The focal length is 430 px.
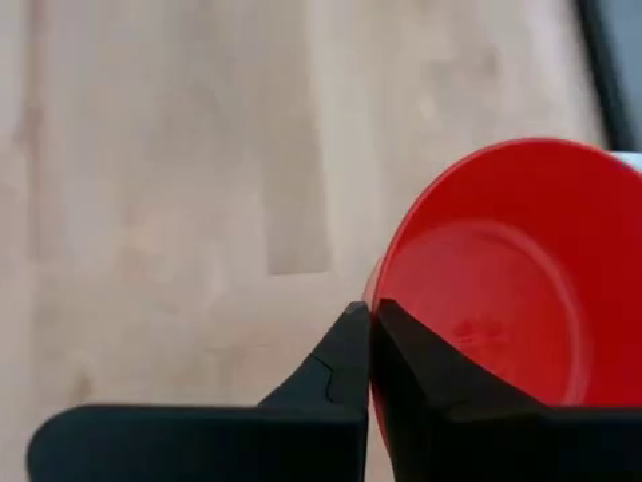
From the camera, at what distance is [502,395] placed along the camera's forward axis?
61 millimetres

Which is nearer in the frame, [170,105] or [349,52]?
[170,105]

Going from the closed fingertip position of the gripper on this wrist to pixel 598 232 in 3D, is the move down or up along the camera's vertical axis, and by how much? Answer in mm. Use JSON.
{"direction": "up", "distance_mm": 22}

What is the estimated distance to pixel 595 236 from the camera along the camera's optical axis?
0.145 meters

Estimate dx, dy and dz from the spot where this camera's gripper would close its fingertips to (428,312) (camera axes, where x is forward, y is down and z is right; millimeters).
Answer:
(28, 4, 23)

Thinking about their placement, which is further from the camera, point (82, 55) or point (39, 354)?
point (82, 55)

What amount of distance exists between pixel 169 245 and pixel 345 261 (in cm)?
12.2

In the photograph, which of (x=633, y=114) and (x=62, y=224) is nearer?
(x=62, y=224)

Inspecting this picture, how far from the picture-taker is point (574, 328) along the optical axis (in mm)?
151

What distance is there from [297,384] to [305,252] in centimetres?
24.4

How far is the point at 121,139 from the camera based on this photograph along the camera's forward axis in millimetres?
286

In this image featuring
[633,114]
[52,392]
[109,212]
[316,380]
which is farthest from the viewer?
[633,114]

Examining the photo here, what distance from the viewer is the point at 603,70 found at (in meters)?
0.433

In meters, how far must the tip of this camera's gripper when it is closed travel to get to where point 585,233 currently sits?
0.089

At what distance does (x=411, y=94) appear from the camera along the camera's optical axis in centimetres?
36.7

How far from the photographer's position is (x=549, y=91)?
0.417 m

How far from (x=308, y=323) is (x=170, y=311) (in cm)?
9.0

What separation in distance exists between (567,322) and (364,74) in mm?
269

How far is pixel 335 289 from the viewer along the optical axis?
30.8 centimetres

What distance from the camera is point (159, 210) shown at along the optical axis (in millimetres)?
284

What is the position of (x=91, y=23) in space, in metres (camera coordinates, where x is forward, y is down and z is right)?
(0.297, -0.150, -0.158)

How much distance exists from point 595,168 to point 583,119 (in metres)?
0.352

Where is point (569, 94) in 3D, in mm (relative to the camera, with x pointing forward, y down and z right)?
(425, -145, 246)

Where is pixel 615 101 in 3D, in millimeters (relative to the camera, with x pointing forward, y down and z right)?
(425, -139, 293)

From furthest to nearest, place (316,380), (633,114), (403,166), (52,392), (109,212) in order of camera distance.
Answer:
(633,114) → (403,166) → (109,212) → (52,392) → (316,380)

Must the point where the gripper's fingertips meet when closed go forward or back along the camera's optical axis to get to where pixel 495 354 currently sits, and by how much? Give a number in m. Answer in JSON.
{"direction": "forward", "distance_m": 0.033}

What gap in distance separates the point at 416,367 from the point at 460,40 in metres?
0.402
